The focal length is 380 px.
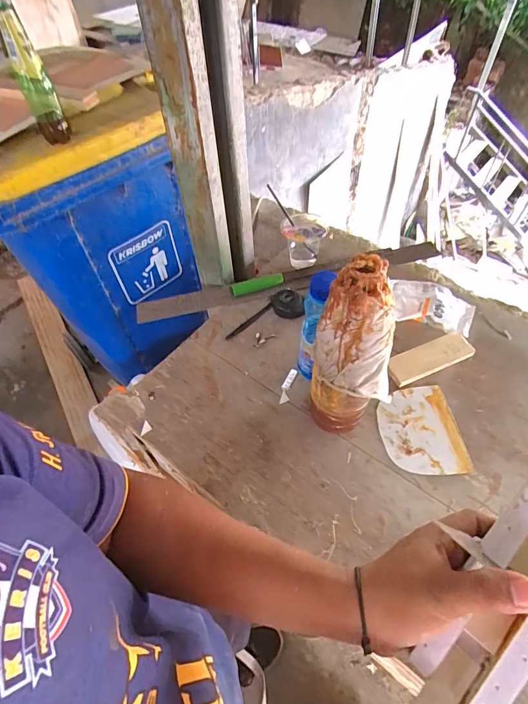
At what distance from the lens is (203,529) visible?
12.13 inches

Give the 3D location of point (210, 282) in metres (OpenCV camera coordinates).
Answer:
(-0.115, -0.150, 0.827)

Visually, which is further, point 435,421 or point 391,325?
point 435,421

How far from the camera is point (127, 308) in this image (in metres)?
1.134

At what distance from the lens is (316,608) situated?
266mm

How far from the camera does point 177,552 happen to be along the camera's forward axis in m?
0.296

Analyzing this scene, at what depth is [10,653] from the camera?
0.150 m

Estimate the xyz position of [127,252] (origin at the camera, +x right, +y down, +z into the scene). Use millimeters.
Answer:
(-365, -267, 1030)

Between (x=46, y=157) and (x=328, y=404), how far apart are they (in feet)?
2.413

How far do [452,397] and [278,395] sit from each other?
0.954 feet

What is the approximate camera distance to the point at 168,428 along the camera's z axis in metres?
0.621

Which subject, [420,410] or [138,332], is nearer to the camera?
[420,410]

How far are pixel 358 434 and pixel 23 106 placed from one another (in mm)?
991

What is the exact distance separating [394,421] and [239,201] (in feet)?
1.610

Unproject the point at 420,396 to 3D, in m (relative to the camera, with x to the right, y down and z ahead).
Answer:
(0.263, 0.075, 0.639)

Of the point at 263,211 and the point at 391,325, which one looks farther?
the point at 263,211

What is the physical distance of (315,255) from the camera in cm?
84.2

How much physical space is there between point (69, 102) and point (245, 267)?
47.2cm

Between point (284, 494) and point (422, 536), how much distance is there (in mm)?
287

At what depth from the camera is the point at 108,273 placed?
103.3cm

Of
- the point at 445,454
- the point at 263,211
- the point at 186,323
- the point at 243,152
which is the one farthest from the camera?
the point at 263,211

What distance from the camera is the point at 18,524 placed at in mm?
187

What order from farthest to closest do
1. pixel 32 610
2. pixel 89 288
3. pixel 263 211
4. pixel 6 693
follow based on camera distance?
pixel 263 211
pixel 89 288
pixel 32 610
pixel 6 693
